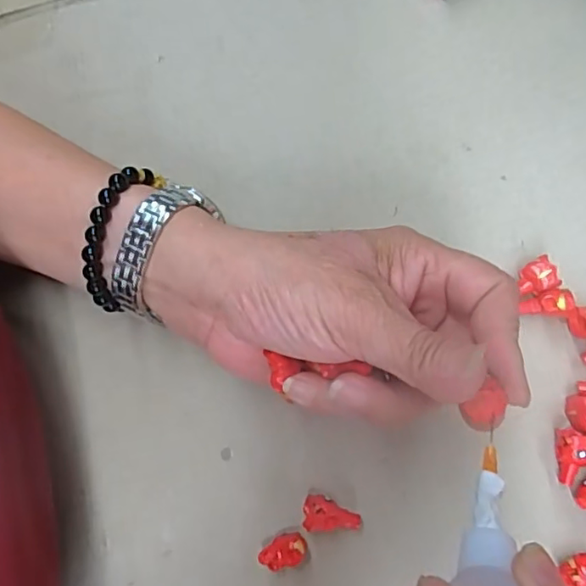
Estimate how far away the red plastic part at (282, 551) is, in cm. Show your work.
Endpoints: (257, 555), (307, 555)
True size ≈ 2.3 cm
Apparent size = 307 - 257 = 50 px
Focal length ≈ 570 px
Depth = focal length · true size / apparent size = 570 · 2.3 / 50 = 26.2 cm
